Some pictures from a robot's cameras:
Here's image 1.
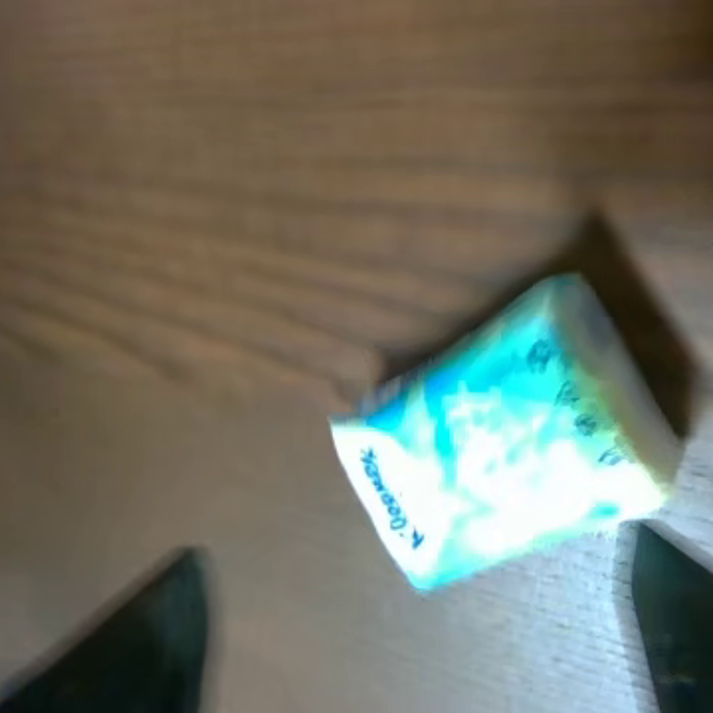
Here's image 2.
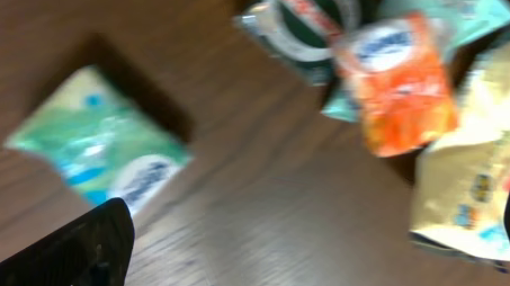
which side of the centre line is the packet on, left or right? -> left
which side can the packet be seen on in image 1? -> right
